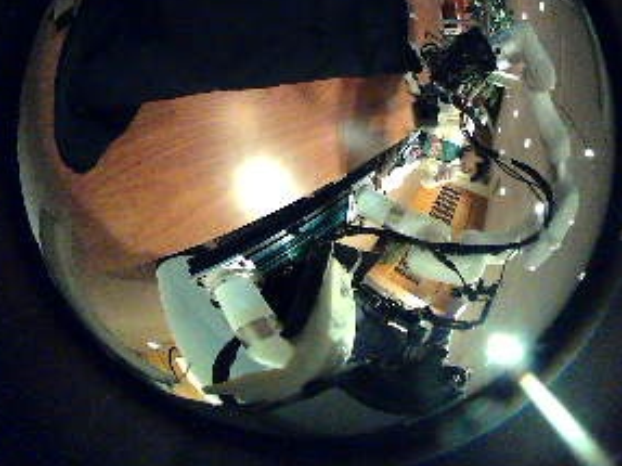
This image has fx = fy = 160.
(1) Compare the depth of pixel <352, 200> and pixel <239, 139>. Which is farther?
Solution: pixel <352, 200>
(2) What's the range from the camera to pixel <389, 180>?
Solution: 98.7 centimeters
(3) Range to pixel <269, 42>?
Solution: 6.4 centimeters
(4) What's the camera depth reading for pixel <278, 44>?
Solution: 6.9 centimeters
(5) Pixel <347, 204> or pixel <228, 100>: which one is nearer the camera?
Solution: pixel <228, 100>
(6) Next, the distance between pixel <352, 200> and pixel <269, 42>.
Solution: 48.3 centimeters
